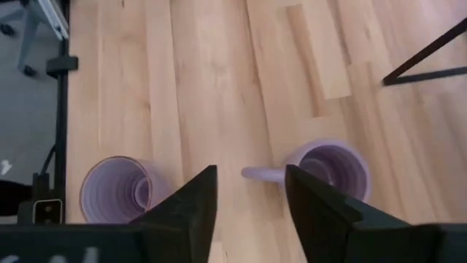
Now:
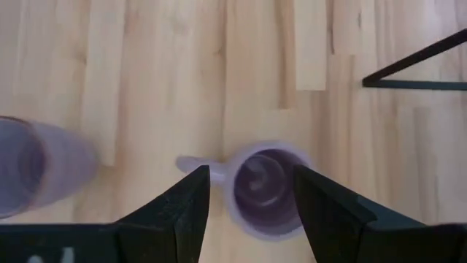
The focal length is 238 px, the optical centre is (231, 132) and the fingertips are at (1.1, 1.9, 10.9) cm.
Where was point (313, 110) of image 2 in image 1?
[344, 113]
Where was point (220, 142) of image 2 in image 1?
[269, 151]
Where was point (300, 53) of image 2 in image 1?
[322, 69]
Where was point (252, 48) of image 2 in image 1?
[281, 73]
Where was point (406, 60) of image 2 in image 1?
[416, 56]
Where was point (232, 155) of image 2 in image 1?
[283, 161]
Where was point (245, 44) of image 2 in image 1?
[274, 71]
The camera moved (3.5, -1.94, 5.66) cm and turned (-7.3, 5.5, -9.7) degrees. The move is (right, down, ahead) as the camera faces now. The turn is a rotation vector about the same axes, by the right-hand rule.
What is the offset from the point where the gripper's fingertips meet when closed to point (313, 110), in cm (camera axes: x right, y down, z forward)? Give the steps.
Same point in image 1: (344, 113)
Lens distortion: small
Without the rotation = (344, 113) rotated by (7.3, -5.5, 9.7) degrees = (323, 101)
Shift in x = 323 − 313 = 10 px
Pixels from centre = 323 − 231 = 92 px
Depth = (focal length × move right − pixels from centre × move ahead) ÷ shift = (238 × 3.5 − 92 × 5.66) ÷ 10 = (833 − 520.72) ÷ 10 = 312.28 ÷ 10 = 31.2 cm
Right of the camera = (x − centre x) × depth ÷ focal length = (313 − 231) × 31.2 ÷ 238 = 10.7 cm
Down from the camera = (y − centre y) × depth ÷ focal length = (110 − 132) × 31.2 ÷ 238 = -2.9 cm
From the fingertips = (right, down, depth) − fingertips = (10.7, -2.9, 31.2) − (1.1, 1.9, 10.9) = (9.6, -4.8, 20.3) cm
Is that point where the fingertips would close? no
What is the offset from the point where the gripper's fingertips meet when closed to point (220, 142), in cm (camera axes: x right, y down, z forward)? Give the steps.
Same point in image 1: (269, 151)
Lens distortion: small
Without the rotation = (269, 151) rotated by (7.3, -5.5, 9.7) degrees = (245, 125)
Shift in x = 245 − 220 = 25 px
Pixels from centre = 245 − 231 = 14 px
Depth = (focal length × move right − pixels from centre × move ahead) ÷ shift = (238 × 3.5 − 14 × 5.66) ÷ 25 = (833 − 79.24) ÷ 25 = 753.76 ÷ 25 = 30.2 cm
Right of the camera = (x − centre x) × depth ÷ focal length = (220 − 231) × 30.2 ÷ 238 = -1.4 cm
Down from the camera = (y − centre y) × depth ÷ focal length = (142 − 132) × 30.2 ÷ 238 = 1.3 cm
From the fingertips = (right, down, depth) − fingertips = (-1.4, 1.3, 30.2) − (1.1, 1.9, 10.9) = (-2.5, -0.6, 19.3) cm
Is that point where the fingertips would close? no
